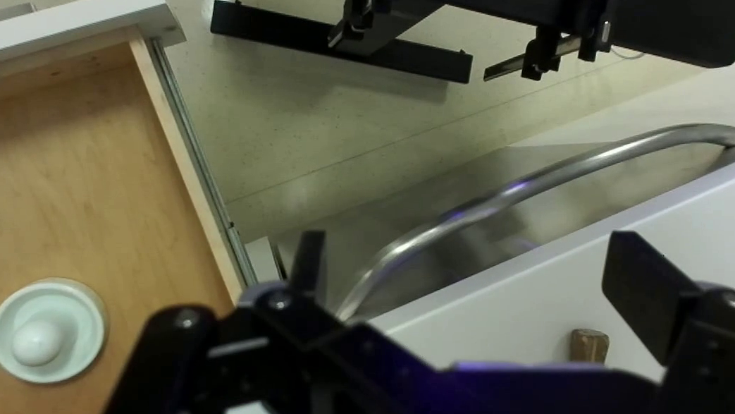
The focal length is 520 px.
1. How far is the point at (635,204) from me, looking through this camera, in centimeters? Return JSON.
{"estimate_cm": 56.2}
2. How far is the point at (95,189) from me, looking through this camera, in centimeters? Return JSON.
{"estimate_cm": 52.4}
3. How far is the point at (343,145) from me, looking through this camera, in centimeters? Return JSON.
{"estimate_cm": 123.3}
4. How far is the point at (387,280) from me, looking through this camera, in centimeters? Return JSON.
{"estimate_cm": 53.9}
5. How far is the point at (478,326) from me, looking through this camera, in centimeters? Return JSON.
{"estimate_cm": 46.9}
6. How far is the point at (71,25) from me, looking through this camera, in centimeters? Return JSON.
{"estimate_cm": 37.8}
